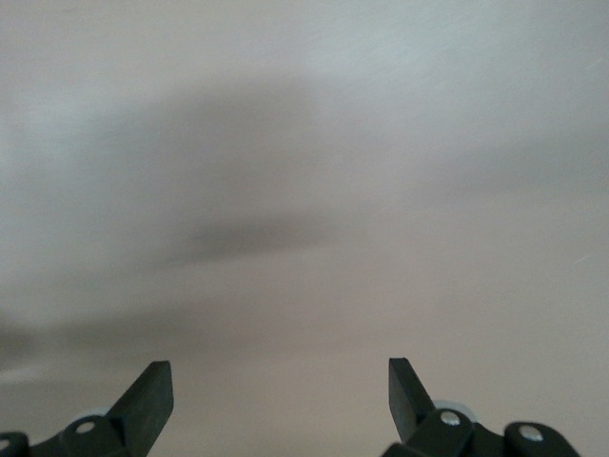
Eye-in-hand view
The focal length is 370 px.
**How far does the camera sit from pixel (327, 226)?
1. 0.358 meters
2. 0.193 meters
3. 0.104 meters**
1

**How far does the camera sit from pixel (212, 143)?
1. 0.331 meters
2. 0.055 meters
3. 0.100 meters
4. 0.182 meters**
1

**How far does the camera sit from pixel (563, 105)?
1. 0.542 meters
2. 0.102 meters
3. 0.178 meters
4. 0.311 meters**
4

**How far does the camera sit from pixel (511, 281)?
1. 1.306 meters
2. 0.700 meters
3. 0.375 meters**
3

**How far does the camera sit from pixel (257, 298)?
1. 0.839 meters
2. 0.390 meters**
2

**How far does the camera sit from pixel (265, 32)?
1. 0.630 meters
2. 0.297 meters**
2

